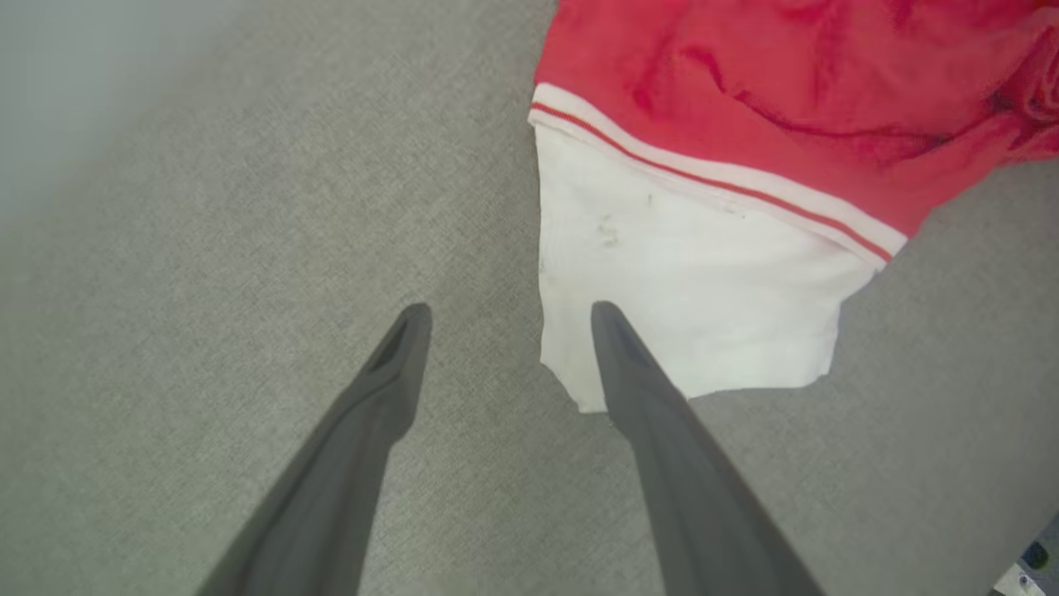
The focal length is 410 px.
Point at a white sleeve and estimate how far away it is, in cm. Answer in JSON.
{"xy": [686, 306], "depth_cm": 16.5}
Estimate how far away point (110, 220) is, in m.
0.216
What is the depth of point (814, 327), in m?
0.161
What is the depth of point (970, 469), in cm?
17.1
